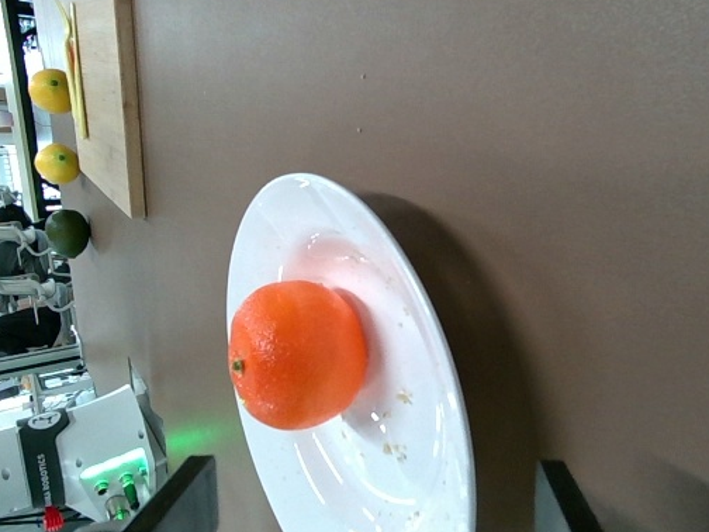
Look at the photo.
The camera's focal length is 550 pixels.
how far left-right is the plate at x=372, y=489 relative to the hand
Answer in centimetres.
Left 1 centimetre
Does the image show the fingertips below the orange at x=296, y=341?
Yes
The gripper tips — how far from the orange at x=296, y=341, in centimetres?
9 centimetres
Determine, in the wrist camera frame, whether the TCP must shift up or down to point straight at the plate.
Down
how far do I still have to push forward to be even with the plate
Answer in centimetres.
11 centimetres
